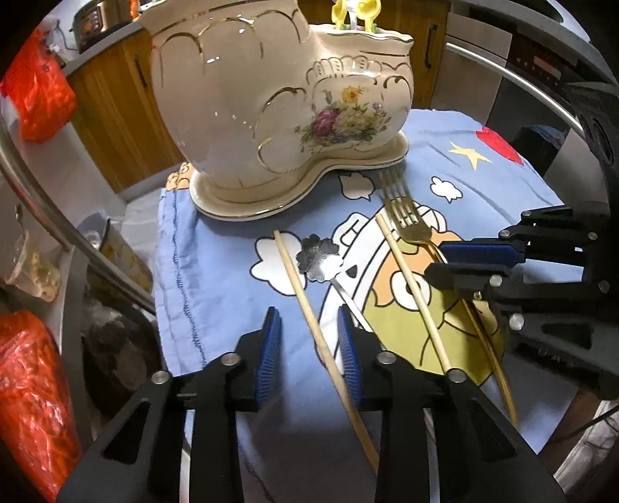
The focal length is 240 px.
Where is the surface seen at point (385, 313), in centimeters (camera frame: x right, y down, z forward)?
(4.3, 3.3, 12.8)

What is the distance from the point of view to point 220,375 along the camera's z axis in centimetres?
6.8

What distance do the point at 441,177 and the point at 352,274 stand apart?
135mm

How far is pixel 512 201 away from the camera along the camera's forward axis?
6.80 inches

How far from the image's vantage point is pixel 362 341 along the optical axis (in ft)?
0.298

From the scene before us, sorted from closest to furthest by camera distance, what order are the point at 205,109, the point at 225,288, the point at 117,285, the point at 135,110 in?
the point at 205,109, the point at 225,288, the point at 117,285, the point at 135,110

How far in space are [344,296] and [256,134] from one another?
0.098m

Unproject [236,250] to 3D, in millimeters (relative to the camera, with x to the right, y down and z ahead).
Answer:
(-48, -4, 152)

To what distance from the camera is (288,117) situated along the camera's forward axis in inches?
3.94

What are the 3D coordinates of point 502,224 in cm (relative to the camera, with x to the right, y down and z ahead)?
(17.0, -2.8, 15.9)

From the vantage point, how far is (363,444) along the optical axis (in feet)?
0.290

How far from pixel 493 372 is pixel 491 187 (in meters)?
0.177

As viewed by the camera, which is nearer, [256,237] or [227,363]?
[227,363]

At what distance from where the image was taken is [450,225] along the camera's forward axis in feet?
0.523

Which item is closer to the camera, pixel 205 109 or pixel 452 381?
pixel 452 381

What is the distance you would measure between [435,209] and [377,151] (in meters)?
0.065

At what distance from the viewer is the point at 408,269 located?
139 mm

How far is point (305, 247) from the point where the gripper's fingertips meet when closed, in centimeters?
4.6

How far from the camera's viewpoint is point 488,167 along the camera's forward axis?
198mm

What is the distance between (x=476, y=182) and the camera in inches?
7.25

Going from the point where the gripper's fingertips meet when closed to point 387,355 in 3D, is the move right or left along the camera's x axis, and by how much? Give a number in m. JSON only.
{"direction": "right", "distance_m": 0.028}

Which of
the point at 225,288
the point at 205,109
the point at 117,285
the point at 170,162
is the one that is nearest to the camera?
the point at 205,109

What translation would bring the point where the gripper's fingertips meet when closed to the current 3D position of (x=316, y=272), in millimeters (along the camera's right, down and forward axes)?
(4, -25, 11)

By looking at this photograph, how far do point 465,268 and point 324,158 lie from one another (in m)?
0.116

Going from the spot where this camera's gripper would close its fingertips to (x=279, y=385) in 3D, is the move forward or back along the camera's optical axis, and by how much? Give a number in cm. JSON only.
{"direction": "back", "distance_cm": 2.3}

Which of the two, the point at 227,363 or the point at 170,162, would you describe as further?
the point at 170,162

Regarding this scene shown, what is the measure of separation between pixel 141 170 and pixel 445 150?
112.3 centimetres
